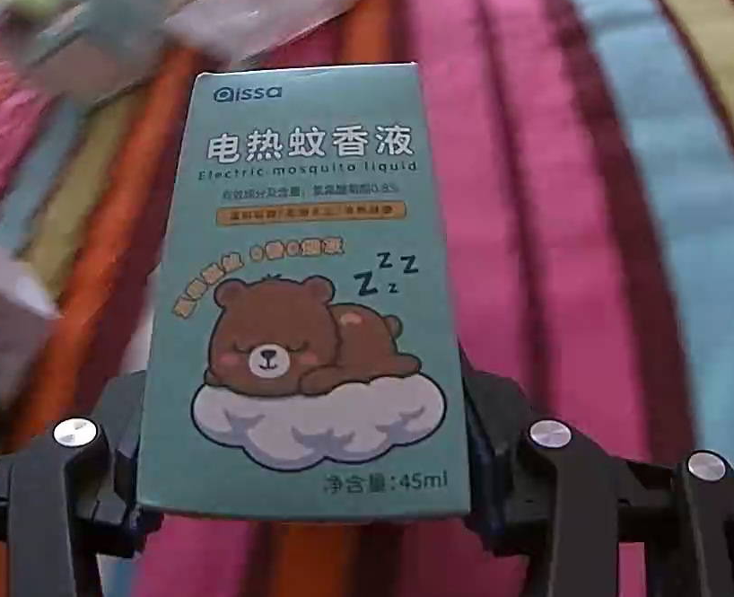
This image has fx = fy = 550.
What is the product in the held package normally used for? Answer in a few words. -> Repelling or killing mosquitoes
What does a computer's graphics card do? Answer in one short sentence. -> It processes and renders images for display on a screen.
farther from camera: pixel <196, 30> or pixel <728, 154>? -> pixel <196, 30>
How far away does pixel <467, 64> sit from the point where this was shot in meters? A rough figure will do. -> about 0.19m
What distance is the teal mosquito-liquid box at <303, 293> from the camera at in meters? A rough figure will do. -> about 0.09m
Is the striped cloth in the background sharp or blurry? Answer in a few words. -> Somewhat blurry
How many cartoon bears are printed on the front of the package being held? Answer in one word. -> One
Give an estimate of the distance between the teal mosquito-liquid box at <303, 293> and pixel <594, 41>. Give it in meters. A rough figure will do. -> about 0.16m
